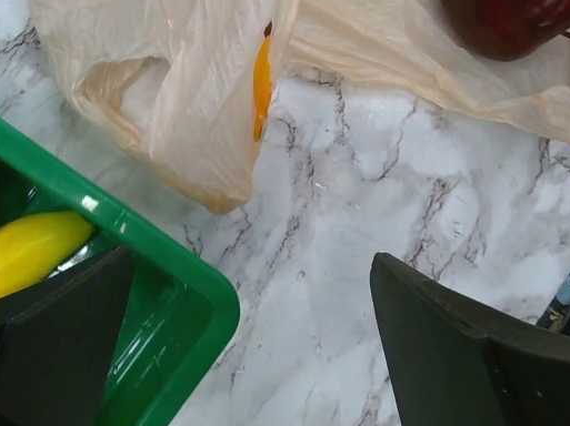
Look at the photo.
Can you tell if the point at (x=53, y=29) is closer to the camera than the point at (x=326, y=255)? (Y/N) Y
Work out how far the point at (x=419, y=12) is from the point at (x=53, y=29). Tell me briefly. roughly 200 mm
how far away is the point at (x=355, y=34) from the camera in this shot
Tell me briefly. Roughly 249 mm from the viewpoint.
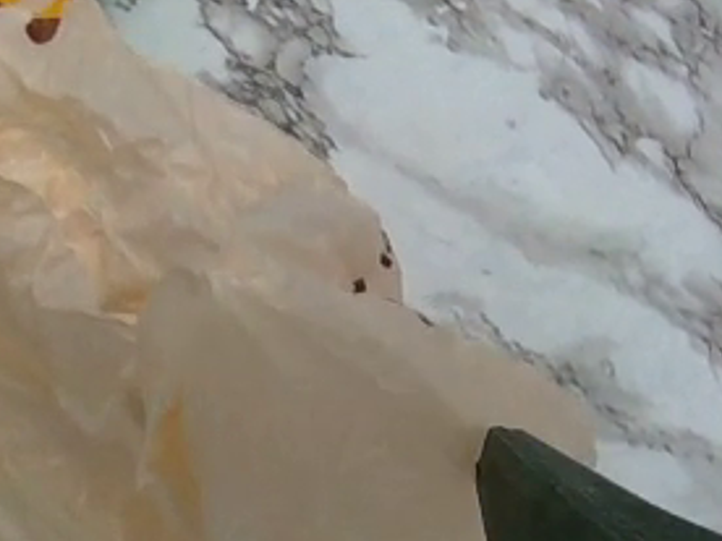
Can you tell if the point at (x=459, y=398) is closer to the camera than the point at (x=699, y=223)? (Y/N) Y
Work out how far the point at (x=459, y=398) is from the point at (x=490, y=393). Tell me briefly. roughly 7 mm
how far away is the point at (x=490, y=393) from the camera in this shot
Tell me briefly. Roughly 176 mm from the viewpoint.
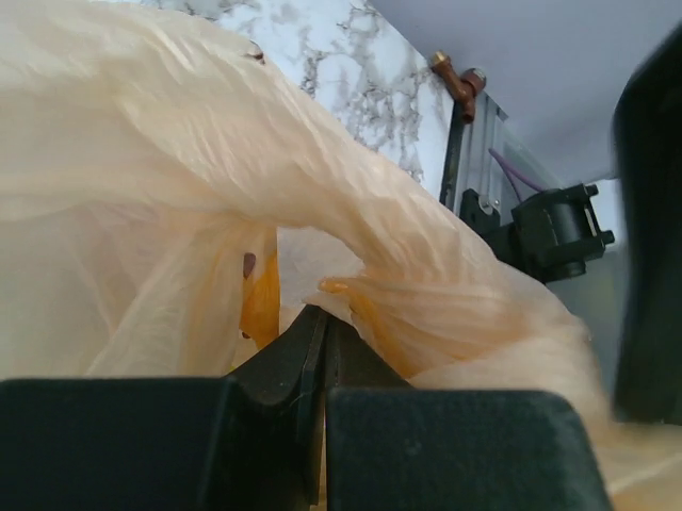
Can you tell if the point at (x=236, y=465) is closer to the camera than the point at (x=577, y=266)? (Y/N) Y
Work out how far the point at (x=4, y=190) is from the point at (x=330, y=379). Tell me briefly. roughly 227 mm
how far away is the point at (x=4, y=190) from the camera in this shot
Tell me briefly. Roughly 215 mm from the viewpoint.
